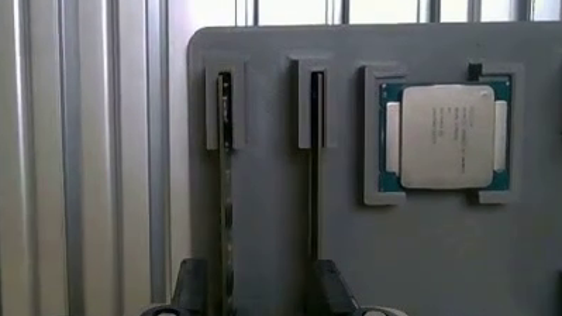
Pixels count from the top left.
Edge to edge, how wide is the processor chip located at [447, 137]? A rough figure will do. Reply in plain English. Something like 4 cm.
